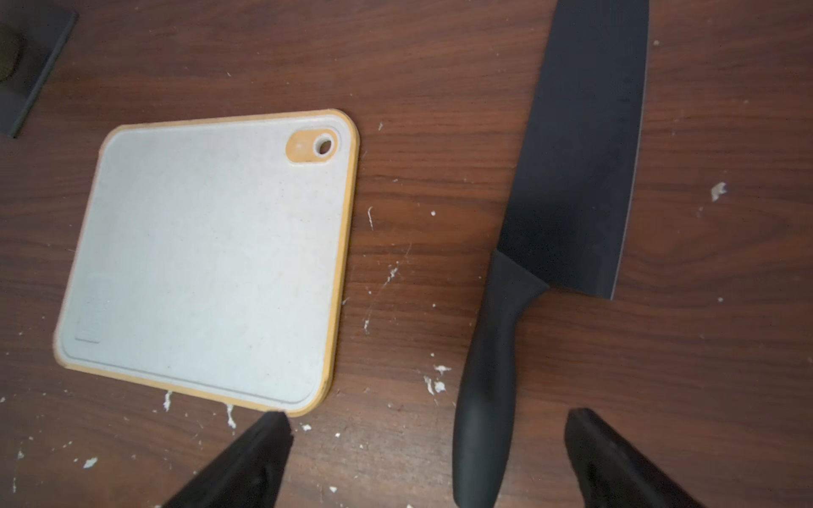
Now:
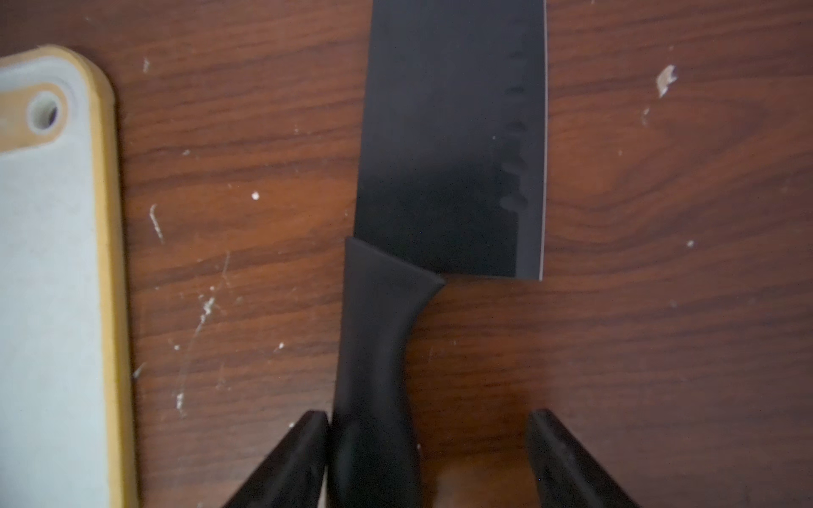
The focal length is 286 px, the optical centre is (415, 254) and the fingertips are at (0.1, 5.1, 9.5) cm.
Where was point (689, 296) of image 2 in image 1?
[714, 334]
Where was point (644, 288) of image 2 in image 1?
[682, 322]
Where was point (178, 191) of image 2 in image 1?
[386, 202]
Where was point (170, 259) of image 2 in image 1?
[375, 240]
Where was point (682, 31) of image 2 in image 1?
[735, 162]
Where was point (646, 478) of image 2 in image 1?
[665, 446]
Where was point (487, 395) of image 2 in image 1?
[562, 366]
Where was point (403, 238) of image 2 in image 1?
[527, 255]
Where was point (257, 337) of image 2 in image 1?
[420, 297]
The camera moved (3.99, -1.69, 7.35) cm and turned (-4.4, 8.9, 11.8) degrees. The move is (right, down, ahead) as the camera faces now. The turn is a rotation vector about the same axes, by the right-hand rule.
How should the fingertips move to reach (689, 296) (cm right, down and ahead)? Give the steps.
Match in image 1: (714, 334)
Lens distortion: small
With the camera's turn undone = (714, 334) rotated by (4.4, -8.9, -11.8) degrees = (638, 253)
Disparity in x = 638 − 689 = -51 px
Pixels from centre = 638 − 415 = 223 px
Depth = (focal length × move right − pixels from centre × move ahead) / disparity = (286 × 3.99 − 223 × 7.35) / (-51) = (1141.14 − 1639.05) / (-51) = -497.91 / (-51) = 9.8 cm
Right of the camera = (x − centre x) × depth / focal length = (689 − 415) × 9.8 / 286 = 9.4 cm
Down from the camera = (y − centre y) × depth / focal length = (296 − 254) × 9.8 / 286 = 1.4 cm
Offset = (right, down, depth) − fingertips = (9.4, 1.4, 9.8) − (0.1, 5.1, 9.5) = (9.3, -3.7, 0.3) cm
Would the fingertips close on that exact spot? no
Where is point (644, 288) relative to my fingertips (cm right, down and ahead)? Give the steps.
Match in image 1: (682, 322)
Lens distortion: small, but non-square pixels can throw off triangulation
Estimated depth ≈ 9.8 cm
Right of the camera = (x − centre x) × depth / focal length = (644 − 415) × 9.8 / 286 = 7.8 cm
Down from the camera = (y − centre y) × depth / focal length = (288 − 254) × 9.8 / 286 = 1.2 cm
Offset = (right, down, depth) − fingertips = (7.8, 1.2, 9.8) − (0.1, 5.1, 9.5) = (7.7, -3.9, 0.3) cm
Would the fingertips close on that exact spot? no
